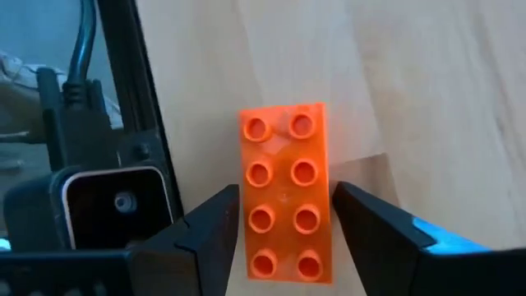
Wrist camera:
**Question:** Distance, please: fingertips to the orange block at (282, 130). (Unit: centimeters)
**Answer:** Estimated at 3.2 cm.

